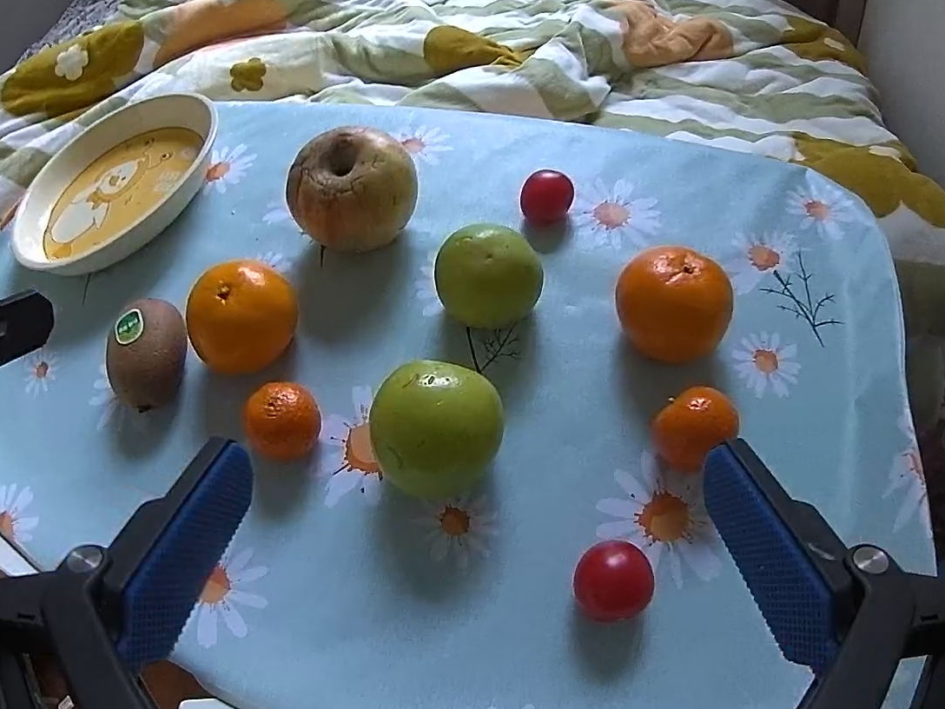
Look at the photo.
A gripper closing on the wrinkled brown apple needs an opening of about 7.1 cm.
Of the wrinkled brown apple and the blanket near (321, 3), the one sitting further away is the blanket.
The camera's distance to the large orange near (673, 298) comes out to 22.6 cm.
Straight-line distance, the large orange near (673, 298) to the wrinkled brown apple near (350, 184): 16.7 cm.
